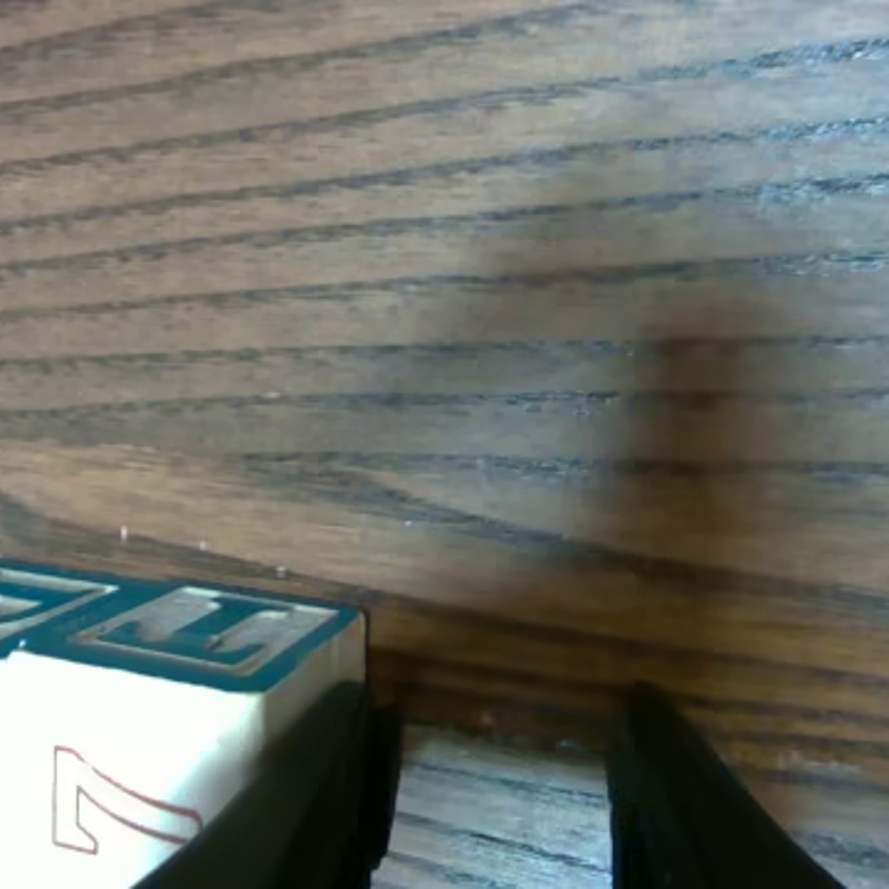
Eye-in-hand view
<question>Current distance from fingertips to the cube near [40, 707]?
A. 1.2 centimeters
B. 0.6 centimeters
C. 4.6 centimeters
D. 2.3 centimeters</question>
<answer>C</answer>
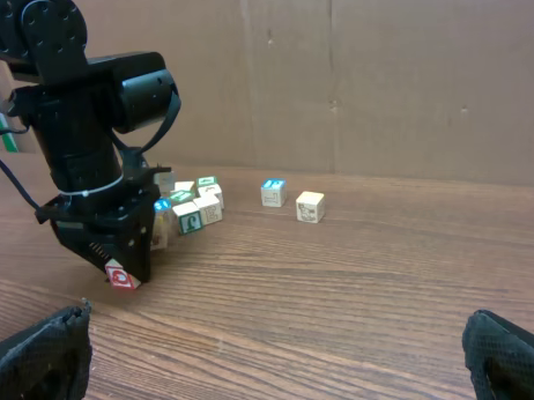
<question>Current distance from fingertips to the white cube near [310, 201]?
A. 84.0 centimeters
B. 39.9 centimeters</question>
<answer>B</answer>
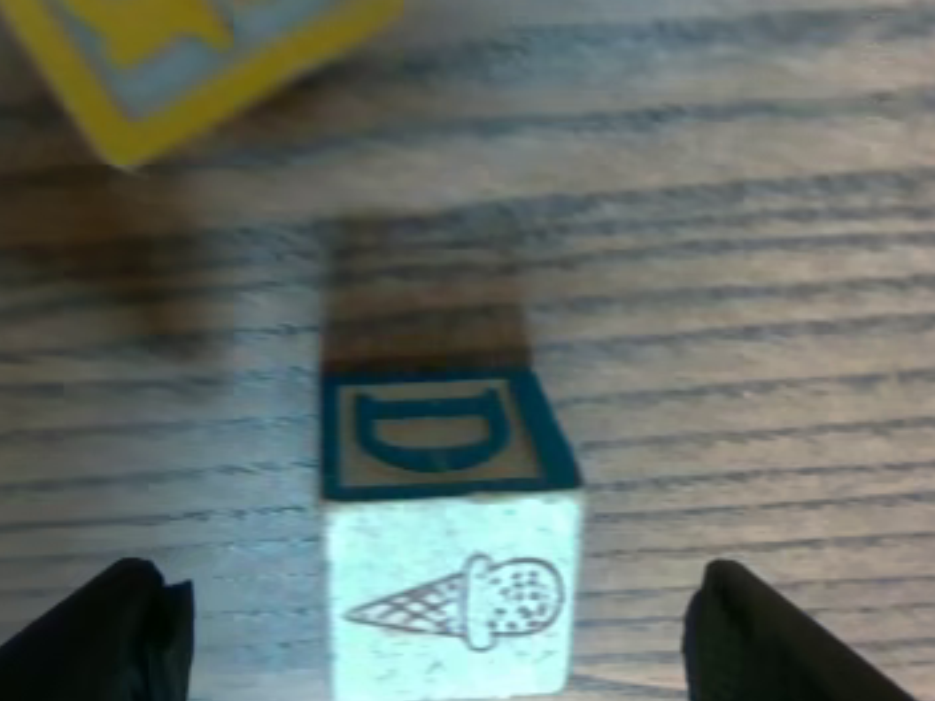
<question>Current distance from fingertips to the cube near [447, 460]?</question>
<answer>1.7 centimeters</answer>
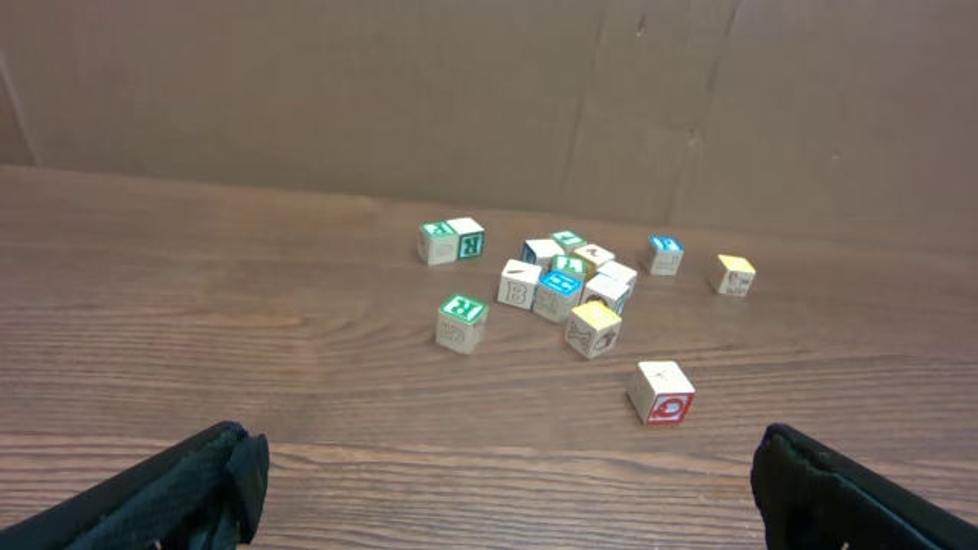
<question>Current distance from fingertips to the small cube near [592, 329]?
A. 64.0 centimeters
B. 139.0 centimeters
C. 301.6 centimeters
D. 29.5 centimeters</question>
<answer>D</answer>
